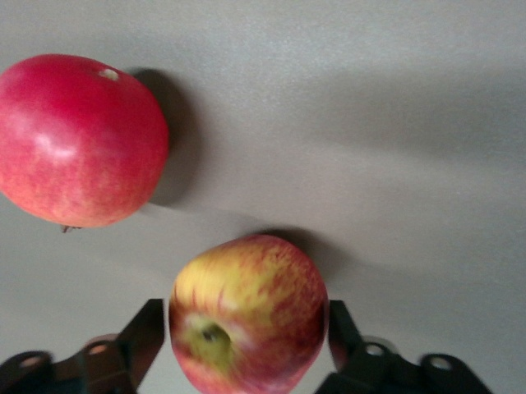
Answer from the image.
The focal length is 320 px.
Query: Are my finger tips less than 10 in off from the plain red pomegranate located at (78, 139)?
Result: yes
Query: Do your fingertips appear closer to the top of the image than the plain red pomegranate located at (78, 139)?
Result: no
